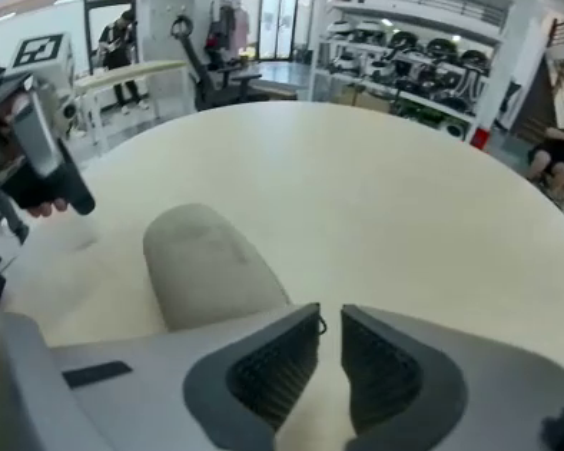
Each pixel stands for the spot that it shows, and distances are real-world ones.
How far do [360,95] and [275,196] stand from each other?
2.470m

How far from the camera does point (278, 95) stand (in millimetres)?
3011

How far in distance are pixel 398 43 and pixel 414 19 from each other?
39.1 centimetres

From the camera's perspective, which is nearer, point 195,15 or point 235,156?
point 235,156

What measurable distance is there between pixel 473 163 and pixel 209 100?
5.736 ft

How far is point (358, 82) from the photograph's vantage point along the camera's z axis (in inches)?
78.59

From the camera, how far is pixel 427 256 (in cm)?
22.3

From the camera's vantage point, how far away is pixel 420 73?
1.704m

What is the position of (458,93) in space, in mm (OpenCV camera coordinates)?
(1597, -1213, 1328)

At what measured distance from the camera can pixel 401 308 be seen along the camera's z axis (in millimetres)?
184

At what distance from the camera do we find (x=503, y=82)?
1.155m

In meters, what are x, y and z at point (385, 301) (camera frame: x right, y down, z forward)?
(0.098, 0.077, 0.190)

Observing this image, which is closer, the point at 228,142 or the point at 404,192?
the point at 404,192

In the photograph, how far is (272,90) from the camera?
307.6 centimetres

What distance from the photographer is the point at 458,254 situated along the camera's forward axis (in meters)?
0.221

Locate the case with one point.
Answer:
(205, 262)

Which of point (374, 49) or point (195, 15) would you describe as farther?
point (195, 15)

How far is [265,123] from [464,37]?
2735 millimetres
